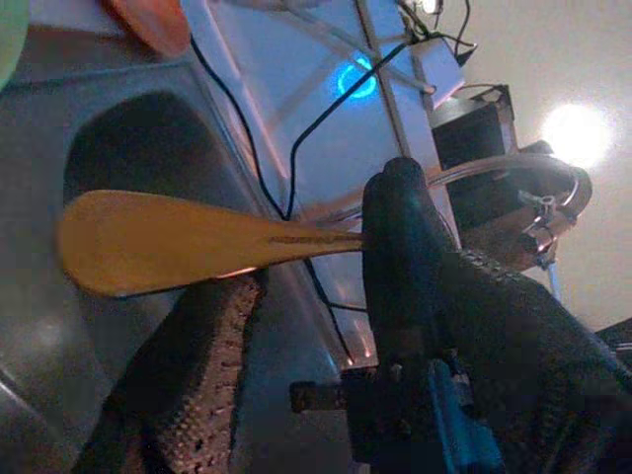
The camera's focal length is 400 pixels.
In camera coordinates, the spot at [475, 266] has a depth of 8.5 cm.
Relative to the camera, the wooden spoon located at [197, 243] sits at a depth of 8.3 cm.
From where the picture was taken, the spot at [336, 155] is about 51.2 cm away.
Between the spot at [254, 173] and the spot at [170, 67], the one lying at greater depth is the spot at [254, 173].
The distance separating the spot at [254, 173] and the wooden spoon located at [197, 243] is roughly 39.8 cm.
Subtracting the depth of the spot at [223, 166] from that of the spot at [500, 122] gives 19.4 cm.
In this image, the depth of the spot at [508, 343] is roughly 6.9 cm.
Measured point to point, the spot at [508, 343] and the spot at [475, 266] are 2.0 cm apart.
